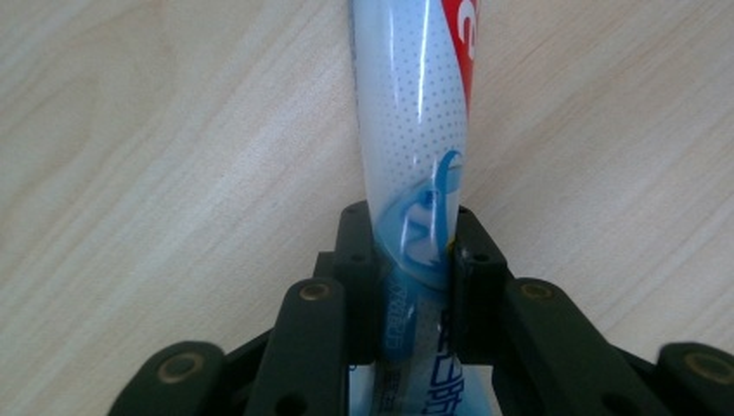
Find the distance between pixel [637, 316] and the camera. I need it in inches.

5.2 inches

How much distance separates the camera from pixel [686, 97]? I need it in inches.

4.9 inches

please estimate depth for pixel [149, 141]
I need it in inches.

4.7 inches

